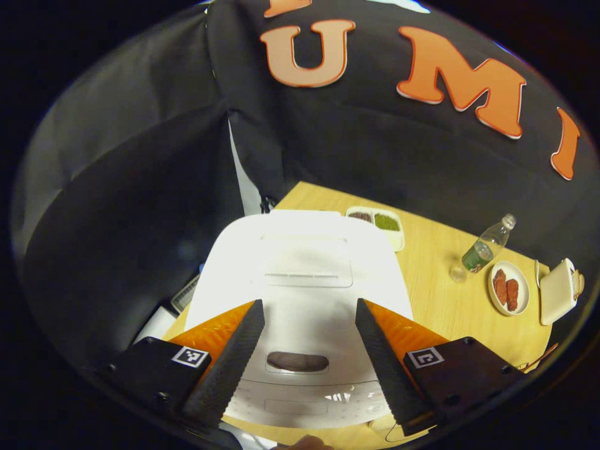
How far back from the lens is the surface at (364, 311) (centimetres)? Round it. Approximately 13 cm.
